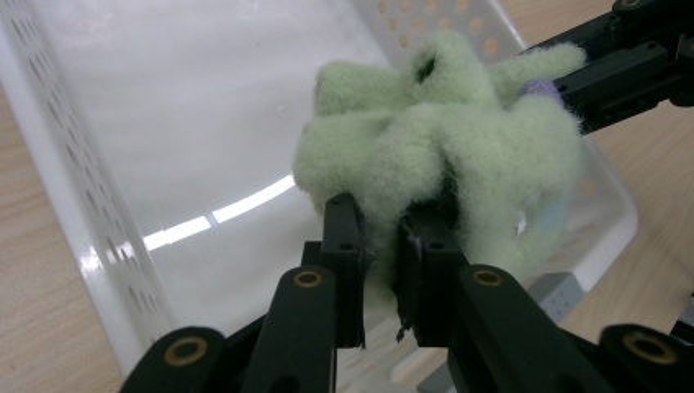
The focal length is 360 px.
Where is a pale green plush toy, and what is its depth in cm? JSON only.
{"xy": [452, 118], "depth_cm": 8.1}
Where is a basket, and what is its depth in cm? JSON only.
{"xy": [157, 87], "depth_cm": 19.1}
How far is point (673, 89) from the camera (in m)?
0.113
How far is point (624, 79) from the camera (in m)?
0.110
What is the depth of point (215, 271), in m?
0.169
